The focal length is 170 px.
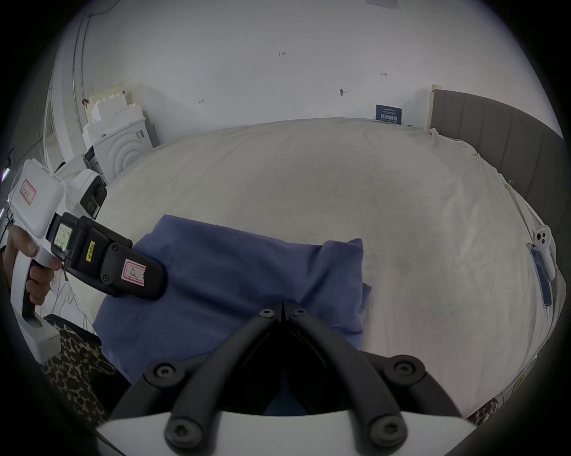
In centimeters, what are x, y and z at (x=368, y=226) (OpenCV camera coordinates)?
(10.0, -0.3, 19.1)

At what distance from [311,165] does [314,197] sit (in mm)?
112

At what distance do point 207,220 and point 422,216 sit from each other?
0.31 m

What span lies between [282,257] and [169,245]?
0.397ft

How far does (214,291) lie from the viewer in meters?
0.13

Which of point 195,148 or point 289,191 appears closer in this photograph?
point 289,191

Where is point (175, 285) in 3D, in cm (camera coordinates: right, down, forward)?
(-10.6, 5.4, 13.3)

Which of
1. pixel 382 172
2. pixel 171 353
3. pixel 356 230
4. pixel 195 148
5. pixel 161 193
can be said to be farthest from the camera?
pixel 195 148

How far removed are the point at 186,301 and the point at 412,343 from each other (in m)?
0.20

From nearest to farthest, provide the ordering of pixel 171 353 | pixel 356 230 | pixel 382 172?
pixel 171 353 → pixel 356 230 → pixel 382 172

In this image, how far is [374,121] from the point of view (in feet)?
2.49

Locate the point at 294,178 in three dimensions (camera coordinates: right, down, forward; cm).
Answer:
(1.5, -8.6, 28.6)

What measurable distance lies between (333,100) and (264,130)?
564 mm

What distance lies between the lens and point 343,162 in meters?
0.32

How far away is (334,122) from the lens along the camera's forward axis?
0.70 m

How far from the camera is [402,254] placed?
15.6 cm

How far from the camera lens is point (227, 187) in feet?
0.96

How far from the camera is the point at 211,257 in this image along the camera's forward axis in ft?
0.48

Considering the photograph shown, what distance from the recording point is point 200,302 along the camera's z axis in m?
0.13

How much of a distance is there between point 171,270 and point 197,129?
1.41 meters

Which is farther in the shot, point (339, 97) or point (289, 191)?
point (339, 97)

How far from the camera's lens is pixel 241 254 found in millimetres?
142

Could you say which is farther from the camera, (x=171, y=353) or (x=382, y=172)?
(x=382, y=172)
